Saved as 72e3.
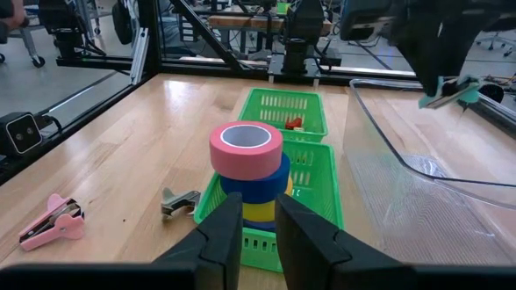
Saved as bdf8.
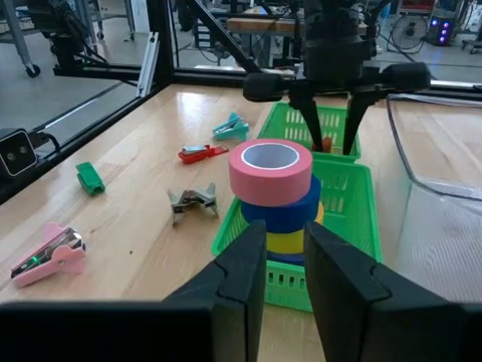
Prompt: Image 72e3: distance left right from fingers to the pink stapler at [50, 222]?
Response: Relative to the jaws, the side-to-side position of the pink stapler at [50, 222] is 18.2 cm to the left.

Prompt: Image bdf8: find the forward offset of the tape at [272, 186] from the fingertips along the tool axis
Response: In the gripper's forward direction, the gap from the tips to the tape at [272, 186] measures 10.5 cm.

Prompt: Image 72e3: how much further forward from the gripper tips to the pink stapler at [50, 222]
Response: Only counting the approach direction, the pink stapler at [50, 222] is forward of the fingertip plane by 12.9 cm.

